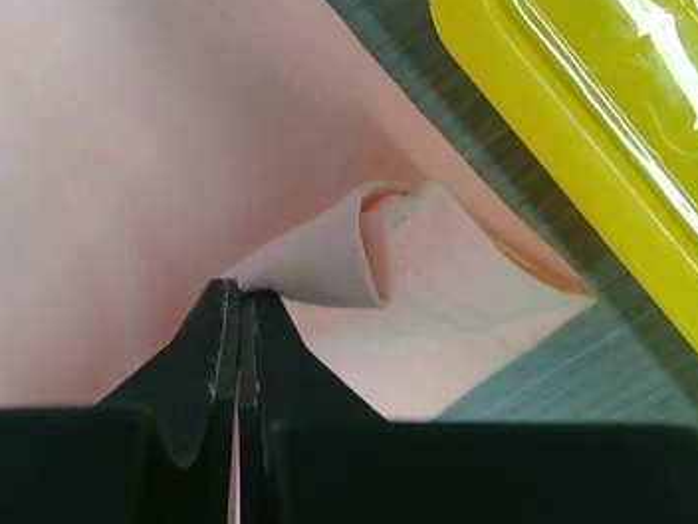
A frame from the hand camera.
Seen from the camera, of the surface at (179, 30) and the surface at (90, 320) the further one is the surface at (90, 320).
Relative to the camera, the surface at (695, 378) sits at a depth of 22.8 cm.
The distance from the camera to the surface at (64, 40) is 21.5 cm.
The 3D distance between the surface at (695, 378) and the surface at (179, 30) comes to 17.2 cm.
